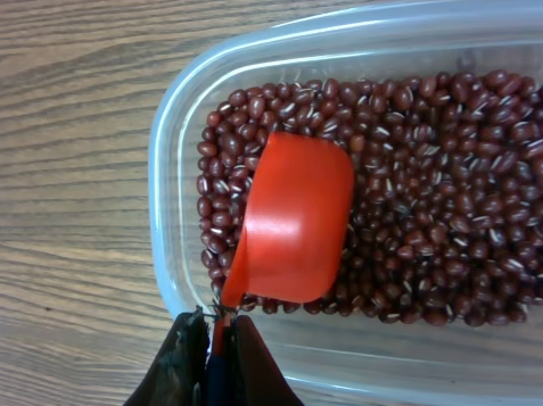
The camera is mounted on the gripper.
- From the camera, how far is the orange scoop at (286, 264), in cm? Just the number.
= 12.4
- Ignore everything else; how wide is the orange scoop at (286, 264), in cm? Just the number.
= 3.6
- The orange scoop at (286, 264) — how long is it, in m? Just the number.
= 0.061
